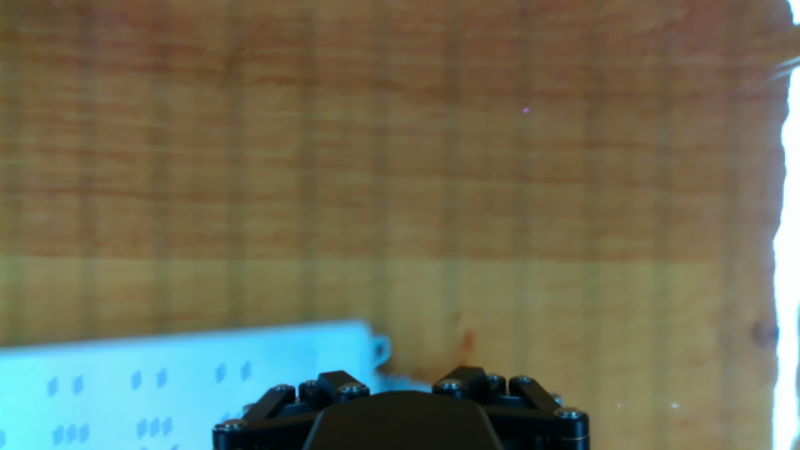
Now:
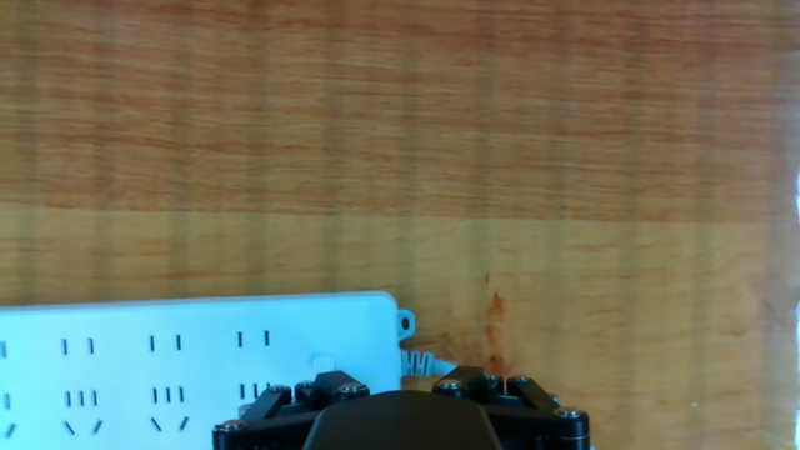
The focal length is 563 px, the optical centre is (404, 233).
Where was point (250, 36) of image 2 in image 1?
[227, 92]
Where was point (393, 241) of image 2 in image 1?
[366, 285]
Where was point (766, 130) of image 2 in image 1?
[719, 175]
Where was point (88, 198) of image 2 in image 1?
[73, 247]
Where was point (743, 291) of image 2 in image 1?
[699, 328]
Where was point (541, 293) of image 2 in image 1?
[508, 331]
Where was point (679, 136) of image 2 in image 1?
[636, 182]
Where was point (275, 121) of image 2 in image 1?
[252, 172]
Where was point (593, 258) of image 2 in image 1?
[556, 298]
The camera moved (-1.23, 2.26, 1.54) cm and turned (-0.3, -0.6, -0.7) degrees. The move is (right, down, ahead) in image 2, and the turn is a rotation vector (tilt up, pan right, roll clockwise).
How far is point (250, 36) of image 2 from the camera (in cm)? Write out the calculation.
Same point in image 1: (227, 92)
Lens distortion: small
Corrected for the turn = (227, 92) rotated by (0.3, 0.6, 0.7) degrees = (235, 87)
Parallax in y = 87 - 36 = 51 px
Pixels from centre = 87 - 233 = -146 px
Depth = (focal length · move down - pixels from centre · move ahead) / parallax = (563 · 2.26 - (-146) · 1.54) / 51 = (1272.38 - (-224.84)) / 51 = 1497.22 / 51 = 29.4 cm
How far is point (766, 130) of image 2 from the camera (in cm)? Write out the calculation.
Same point in image 1: (719, 175)
Lens distortion: small
Corrected for the turn = (719, 175) rotated by (0.3, 0.6, 0.7) degrees = (728, 176)
Parallax in y = 176 - 130 = 46 px
Pixels from centre = 176 - 233 = -57 px
Depth = (focal length · move down - pixels from centre · move ahead) / parallax = (563 · 2.26 - (-57) · 1.54) / 46 = (1272.38 - (-87.78)) / 46 = 1360.16 / 46 = 29.6 cm
